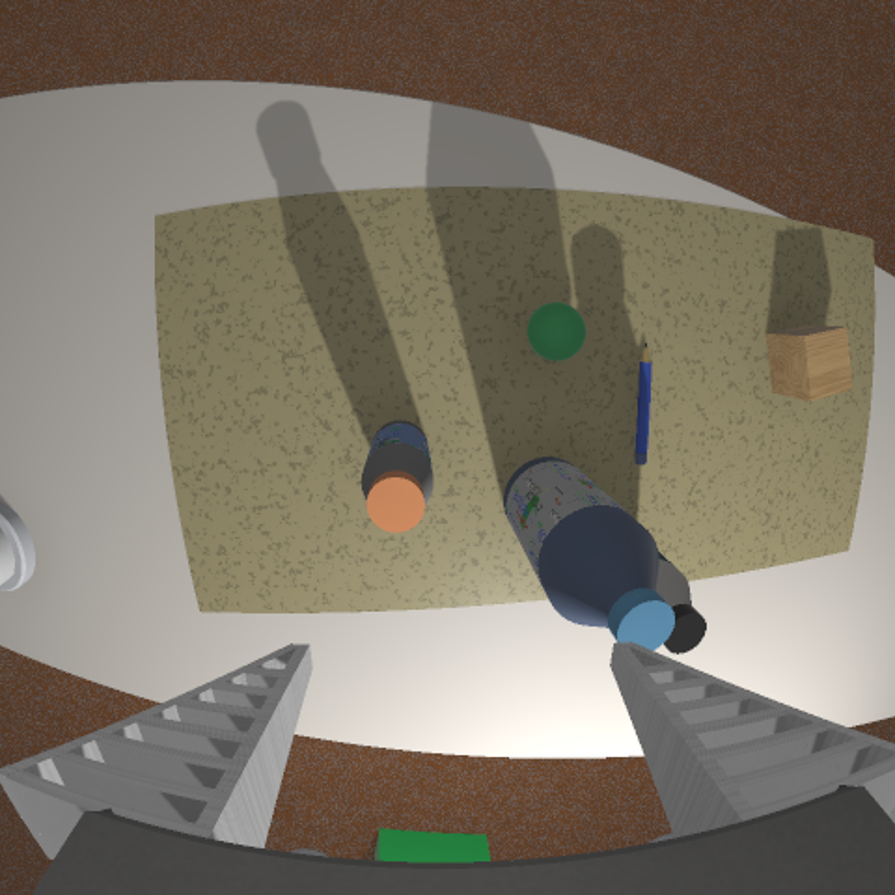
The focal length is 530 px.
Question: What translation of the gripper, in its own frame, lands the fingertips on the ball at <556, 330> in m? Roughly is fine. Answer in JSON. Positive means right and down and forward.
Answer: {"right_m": 0.07, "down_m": -0.07, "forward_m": 0.26}

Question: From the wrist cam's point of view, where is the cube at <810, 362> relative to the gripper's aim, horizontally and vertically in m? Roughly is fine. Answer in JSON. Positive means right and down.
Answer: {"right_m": 0.29, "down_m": -0.06}

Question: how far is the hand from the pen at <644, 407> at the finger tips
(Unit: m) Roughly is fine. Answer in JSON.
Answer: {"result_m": 0.34}

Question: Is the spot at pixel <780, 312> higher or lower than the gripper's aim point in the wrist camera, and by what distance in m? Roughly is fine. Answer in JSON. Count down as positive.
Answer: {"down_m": -0.10}

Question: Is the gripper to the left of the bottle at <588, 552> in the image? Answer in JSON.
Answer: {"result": true}

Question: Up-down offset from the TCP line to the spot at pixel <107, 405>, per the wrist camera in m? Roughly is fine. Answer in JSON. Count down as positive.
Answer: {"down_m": -0.02}

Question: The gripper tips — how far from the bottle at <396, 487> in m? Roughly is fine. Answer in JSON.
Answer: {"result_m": 0.17}

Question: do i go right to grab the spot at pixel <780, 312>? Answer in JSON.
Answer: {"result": true}

